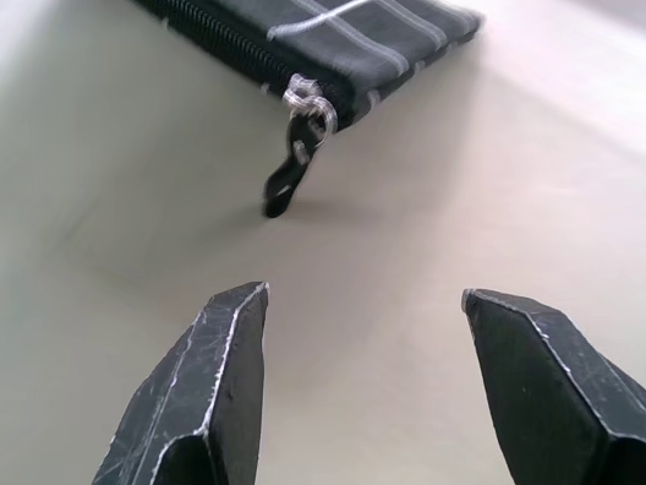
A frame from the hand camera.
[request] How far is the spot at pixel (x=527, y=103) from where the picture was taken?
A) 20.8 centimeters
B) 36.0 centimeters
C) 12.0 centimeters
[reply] A
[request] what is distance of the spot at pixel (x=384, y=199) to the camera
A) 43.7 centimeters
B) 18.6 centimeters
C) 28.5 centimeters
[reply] B
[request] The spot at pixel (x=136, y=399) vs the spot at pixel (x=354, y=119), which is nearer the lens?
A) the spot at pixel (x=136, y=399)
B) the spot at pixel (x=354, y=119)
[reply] A
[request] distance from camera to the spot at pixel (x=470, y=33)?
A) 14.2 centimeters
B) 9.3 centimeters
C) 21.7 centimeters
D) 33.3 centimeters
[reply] C
